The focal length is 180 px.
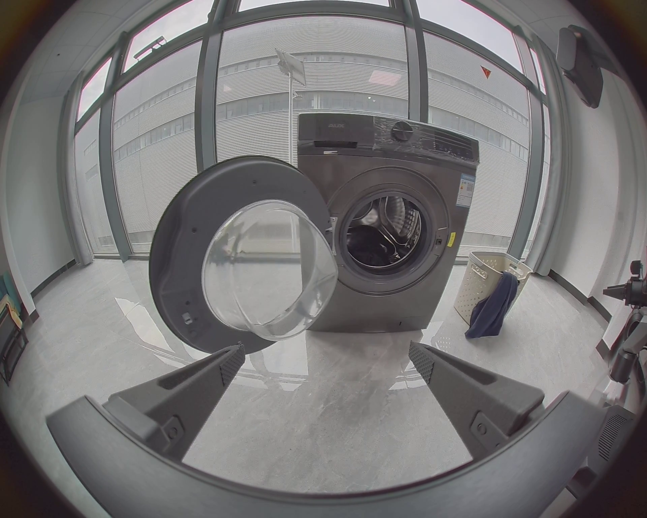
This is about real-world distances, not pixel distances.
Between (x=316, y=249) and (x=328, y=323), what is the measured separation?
460 mm

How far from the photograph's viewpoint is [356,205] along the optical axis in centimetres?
51.6

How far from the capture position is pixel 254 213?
297mm

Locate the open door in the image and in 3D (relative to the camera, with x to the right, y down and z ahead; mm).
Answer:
(236, 249), at (-145, -15, 275)

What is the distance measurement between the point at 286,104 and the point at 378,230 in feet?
3.447

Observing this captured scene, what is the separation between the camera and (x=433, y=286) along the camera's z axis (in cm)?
63.4

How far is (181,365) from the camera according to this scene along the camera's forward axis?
0.547 meters

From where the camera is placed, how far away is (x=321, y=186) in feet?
1.617

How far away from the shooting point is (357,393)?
1.708ft

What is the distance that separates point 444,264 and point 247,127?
57.07 inches

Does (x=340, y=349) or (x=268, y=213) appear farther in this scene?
(x=340, y=349)

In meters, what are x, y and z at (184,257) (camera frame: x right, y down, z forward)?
(-0.212, -0.002, 0.225)

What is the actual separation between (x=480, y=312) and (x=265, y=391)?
3.243 feet

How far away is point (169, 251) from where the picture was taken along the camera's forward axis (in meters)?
0.208

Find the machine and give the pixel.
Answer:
(391, 223)

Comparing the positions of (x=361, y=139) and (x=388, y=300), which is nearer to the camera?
(x=361, y=139)

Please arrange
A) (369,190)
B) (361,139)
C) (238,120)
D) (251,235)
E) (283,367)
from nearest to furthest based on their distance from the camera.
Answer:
(251,235) → (361,139) → (369,190) → (283,367) → (238,120)

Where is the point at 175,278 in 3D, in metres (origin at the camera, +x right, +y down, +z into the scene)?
(-0.228, 0.030, 0.221)

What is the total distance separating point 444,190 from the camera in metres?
0.469
